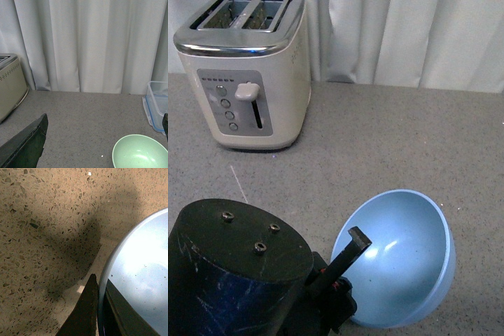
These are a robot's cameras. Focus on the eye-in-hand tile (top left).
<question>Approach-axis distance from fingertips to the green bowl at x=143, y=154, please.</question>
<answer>roughly 15.0 centimeters</answer>
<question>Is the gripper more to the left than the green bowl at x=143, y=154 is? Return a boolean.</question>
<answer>true</answer>
